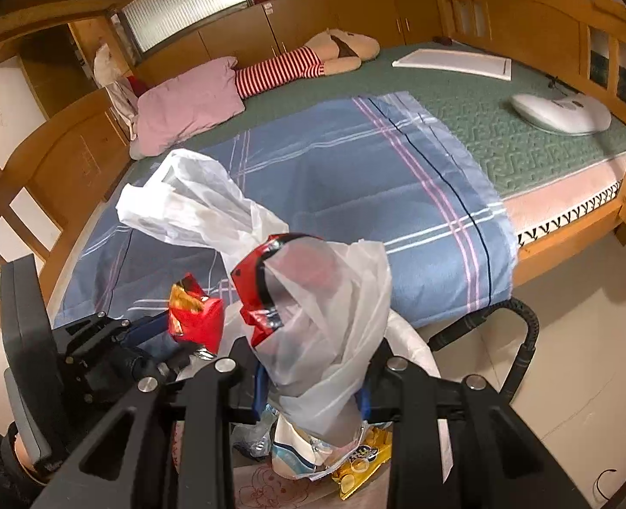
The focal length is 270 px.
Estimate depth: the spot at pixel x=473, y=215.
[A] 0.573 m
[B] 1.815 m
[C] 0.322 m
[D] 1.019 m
C
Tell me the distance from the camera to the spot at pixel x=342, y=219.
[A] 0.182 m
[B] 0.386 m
B
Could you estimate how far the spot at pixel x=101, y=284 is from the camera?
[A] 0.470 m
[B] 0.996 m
A
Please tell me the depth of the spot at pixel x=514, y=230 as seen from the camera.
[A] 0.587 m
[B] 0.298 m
B
